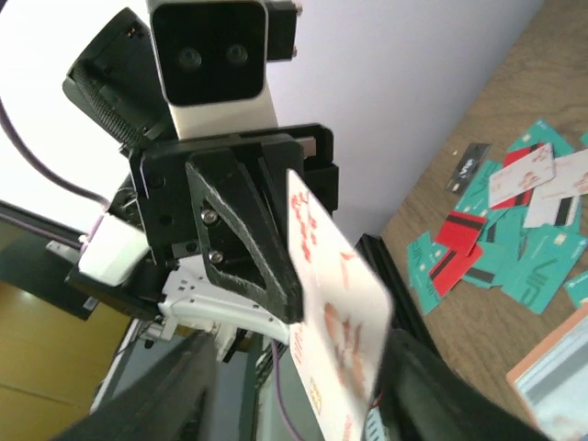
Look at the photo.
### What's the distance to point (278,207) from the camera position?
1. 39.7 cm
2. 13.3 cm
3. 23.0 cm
2

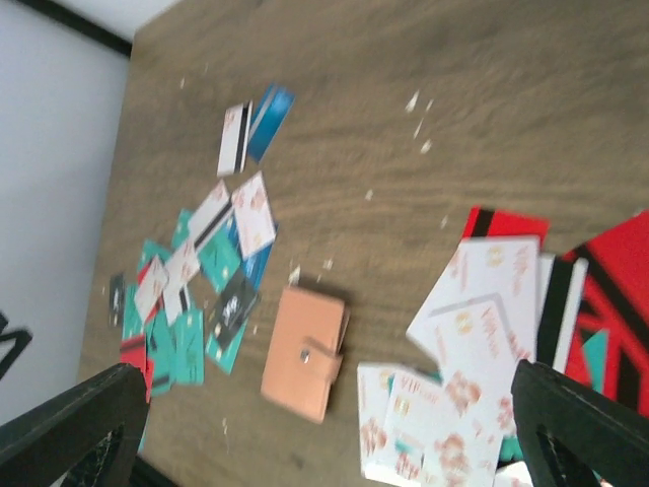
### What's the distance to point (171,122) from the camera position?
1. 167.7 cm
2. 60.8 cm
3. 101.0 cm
2

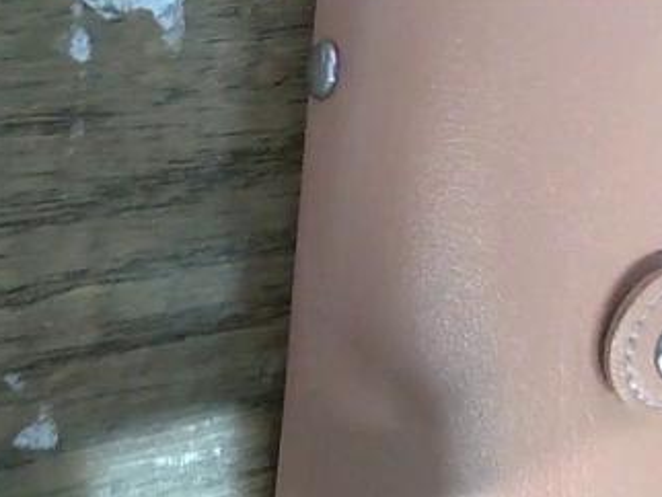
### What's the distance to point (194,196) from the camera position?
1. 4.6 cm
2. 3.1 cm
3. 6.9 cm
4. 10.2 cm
4

